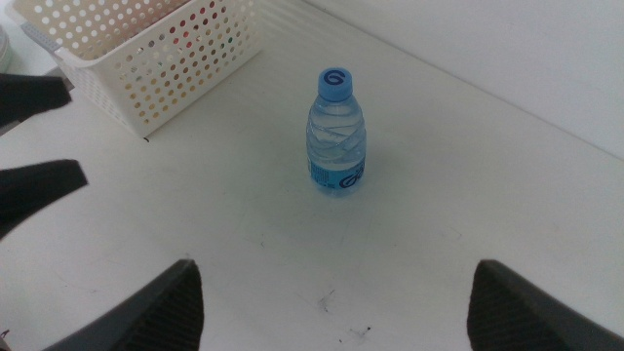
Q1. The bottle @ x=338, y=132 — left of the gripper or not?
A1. nope

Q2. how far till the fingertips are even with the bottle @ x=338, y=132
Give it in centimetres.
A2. 32.8 cm

